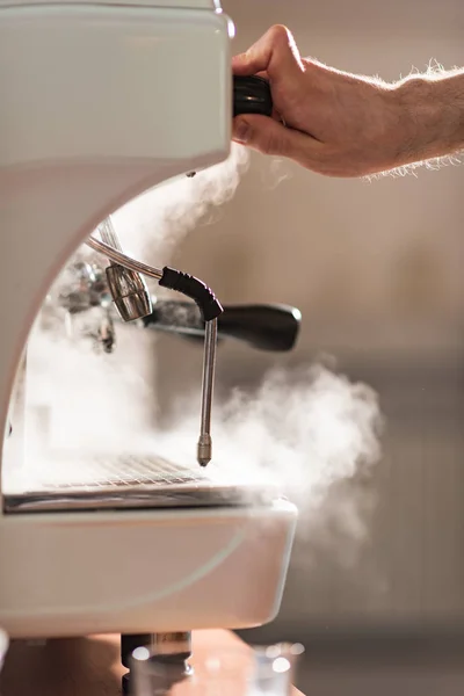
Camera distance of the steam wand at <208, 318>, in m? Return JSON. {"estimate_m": 1.089}
